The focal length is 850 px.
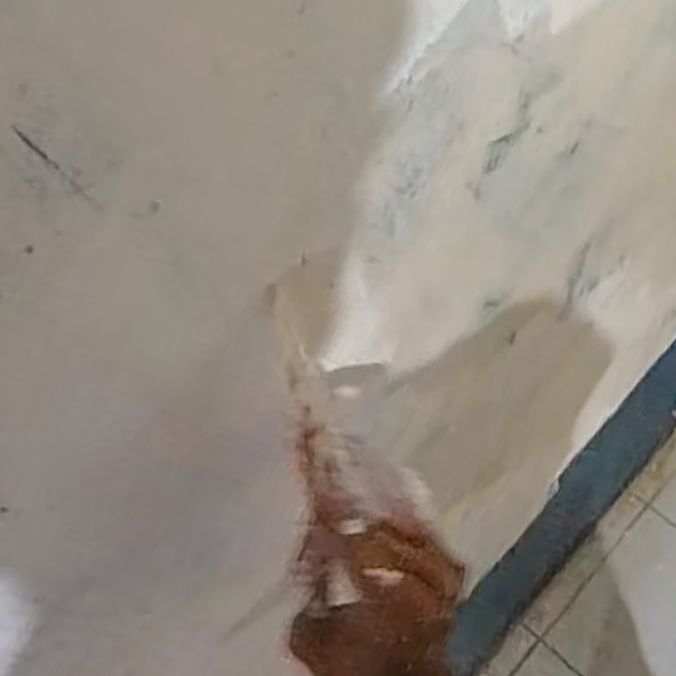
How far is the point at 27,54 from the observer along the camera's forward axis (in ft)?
0.868

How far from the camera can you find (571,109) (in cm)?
51.8

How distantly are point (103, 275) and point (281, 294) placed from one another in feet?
0.320

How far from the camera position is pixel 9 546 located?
0.390m

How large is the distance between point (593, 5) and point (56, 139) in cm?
31.6

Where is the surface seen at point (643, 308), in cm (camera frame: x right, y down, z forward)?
(33.4, -3.2, 88.8)

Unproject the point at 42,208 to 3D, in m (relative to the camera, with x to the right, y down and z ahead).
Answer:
(-0.095, -0.043, 0.303)

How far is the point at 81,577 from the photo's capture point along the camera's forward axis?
0.439 metres

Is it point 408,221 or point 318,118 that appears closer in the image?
point 318,118

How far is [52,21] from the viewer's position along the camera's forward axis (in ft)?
0.868

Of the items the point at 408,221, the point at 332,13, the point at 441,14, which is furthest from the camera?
the point at 408,221

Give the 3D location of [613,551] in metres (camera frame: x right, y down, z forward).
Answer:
(0.504, 0.387, 1.491)

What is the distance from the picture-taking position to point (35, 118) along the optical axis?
11.01 inches

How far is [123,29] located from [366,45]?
0.112 m

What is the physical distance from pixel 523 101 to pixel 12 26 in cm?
29.4

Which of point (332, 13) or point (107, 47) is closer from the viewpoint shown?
point (107, 47)

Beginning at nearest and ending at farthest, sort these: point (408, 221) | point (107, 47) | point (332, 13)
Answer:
point (107, 47)
point (332, 13)
point (408, 221)

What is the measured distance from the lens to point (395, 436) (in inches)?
23.62

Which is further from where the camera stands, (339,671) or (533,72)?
(533,72)

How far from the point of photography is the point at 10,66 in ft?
0.864

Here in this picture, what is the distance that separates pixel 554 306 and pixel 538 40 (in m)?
0.287

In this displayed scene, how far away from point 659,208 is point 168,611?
0.536m

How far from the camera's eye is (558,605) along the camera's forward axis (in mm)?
1448
